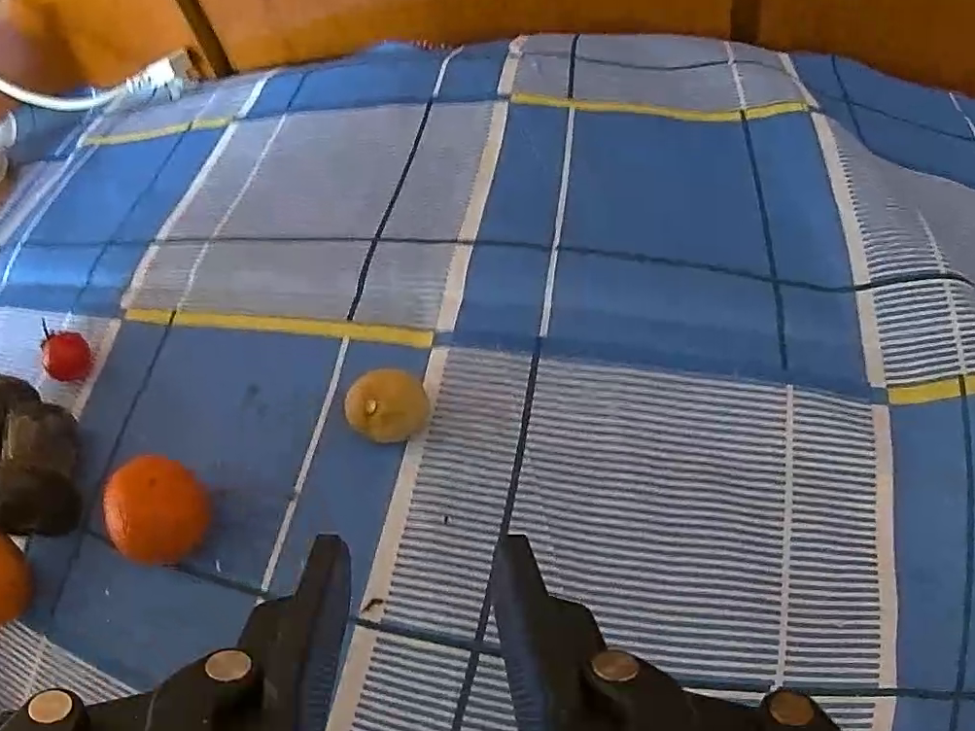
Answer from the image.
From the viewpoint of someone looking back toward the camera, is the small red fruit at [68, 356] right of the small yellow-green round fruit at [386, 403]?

yes

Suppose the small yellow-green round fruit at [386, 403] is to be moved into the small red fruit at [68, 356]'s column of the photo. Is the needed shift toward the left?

yes

